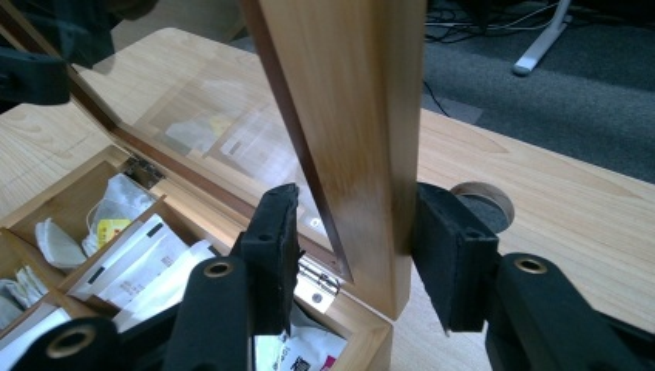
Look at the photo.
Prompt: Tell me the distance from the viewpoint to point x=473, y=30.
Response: 163.8 cm

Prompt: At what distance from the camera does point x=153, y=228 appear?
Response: 19.6 cm

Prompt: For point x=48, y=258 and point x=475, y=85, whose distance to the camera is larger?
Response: point x=475, y=85

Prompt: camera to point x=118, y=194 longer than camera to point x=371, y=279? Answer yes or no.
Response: yes

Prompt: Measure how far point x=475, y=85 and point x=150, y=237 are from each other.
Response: 145.1 cm

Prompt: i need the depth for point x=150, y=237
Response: 19.4 cm

